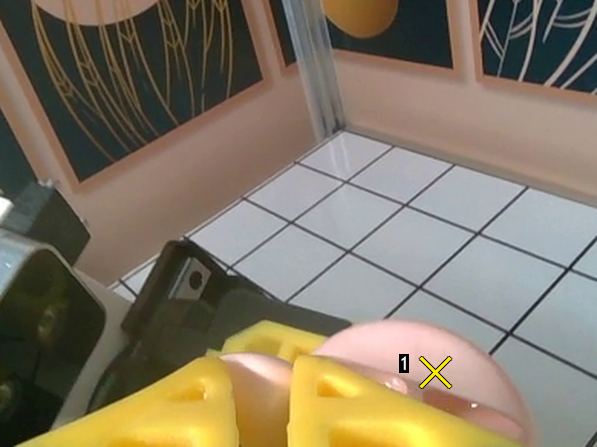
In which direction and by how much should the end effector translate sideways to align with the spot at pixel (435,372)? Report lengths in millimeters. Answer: 34 millimetres to the right
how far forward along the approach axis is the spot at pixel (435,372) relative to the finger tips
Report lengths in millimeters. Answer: ~21 millimetres
